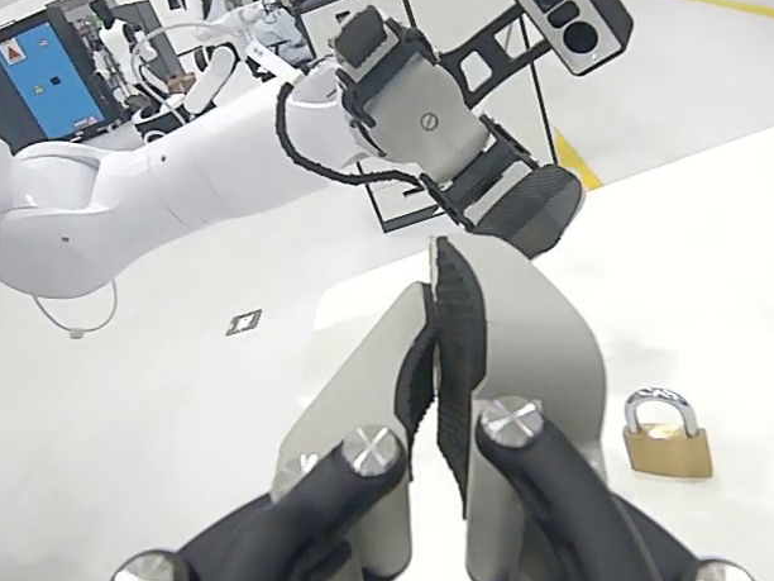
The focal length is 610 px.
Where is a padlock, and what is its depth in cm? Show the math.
Pixel: (658, 449)
Endpoints: (624, 432), (706, 432)
Size in the image = 706 - 624 = 82 px
Physical size ~ 4.2 cm
Depth = focal length * physical size / size in the image = 610 * 4.2 / 82 = 31.2 cm
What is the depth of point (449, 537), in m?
0.36
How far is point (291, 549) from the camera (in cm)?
7.0
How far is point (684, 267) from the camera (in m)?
0.50
